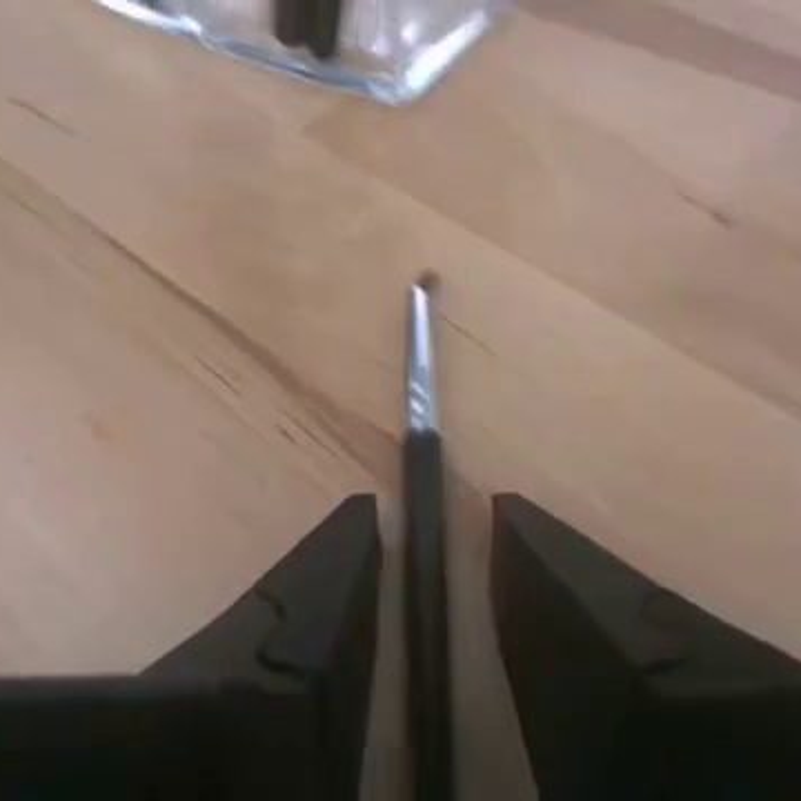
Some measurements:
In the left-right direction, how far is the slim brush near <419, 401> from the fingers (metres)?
0.003 left
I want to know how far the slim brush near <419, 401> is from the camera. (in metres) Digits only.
0.113
